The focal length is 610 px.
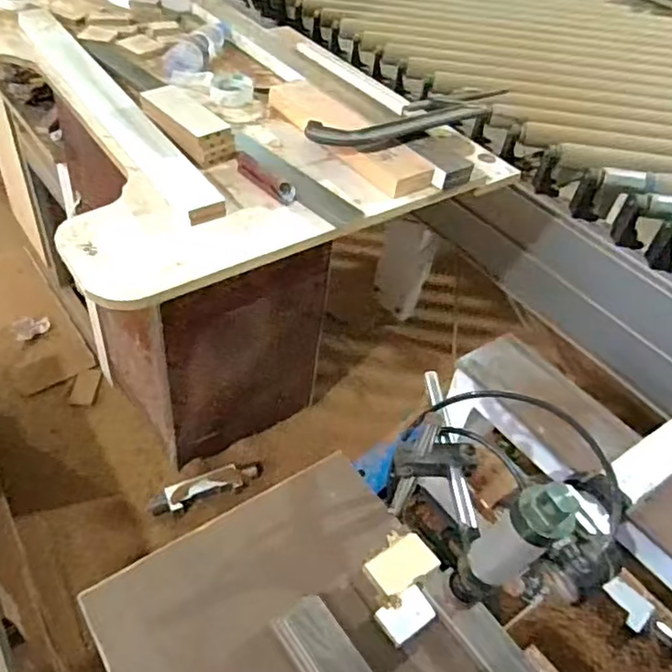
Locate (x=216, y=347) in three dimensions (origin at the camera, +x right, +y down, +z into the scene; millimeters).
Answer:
(-304, 27, 1493)

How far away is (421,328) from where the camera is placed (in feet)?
7.164

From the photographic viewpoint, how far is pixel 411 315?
219.8cm

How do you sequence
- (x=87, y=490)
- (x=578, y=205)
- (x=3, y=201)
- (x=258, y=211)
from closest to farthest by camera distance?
1. (x=258, y=211)
2. (x=578, y=205)
3. (x=87, y=490)
4. (x=3, y=201)

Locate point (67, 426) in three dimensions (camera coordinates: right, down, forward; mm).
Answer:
(-808, 268, 1755)

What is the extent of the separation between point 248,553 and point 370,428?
111.0 centimetres

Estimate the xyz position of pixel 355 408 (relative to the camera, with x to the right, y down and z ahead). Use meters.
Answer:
(0.049, 0.219, 1.881)

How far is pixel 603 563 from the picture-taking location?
2.484 feet

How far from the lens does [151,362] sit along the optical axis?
1.375 meters

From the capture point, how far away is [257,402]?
1674 millimetres

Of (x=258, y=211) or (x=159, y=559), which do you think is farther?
(x=258, y=211)

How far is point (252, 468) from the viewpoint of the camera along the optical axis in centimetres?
168.0

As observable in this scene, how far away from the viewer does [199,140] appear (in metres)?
0.930

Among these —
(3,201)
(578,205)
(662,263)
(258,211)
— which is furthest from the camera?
(3,201)

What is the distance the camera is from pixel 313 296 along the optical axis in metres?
1.568

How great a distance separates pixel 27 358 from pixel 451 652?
1.725m

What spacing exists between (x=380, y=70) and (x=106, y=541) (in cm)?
151.5

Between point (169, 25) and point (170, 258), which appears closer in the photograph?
point (170, 258)

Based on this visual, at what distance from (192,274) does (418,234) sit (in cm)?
138.5

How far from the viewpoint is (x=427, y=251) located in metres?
2.068

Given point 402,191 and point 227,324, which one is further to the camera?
point 227,324

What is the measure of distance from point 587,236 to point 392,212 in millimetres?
725

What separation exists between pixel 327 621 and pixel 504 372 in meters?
0.533
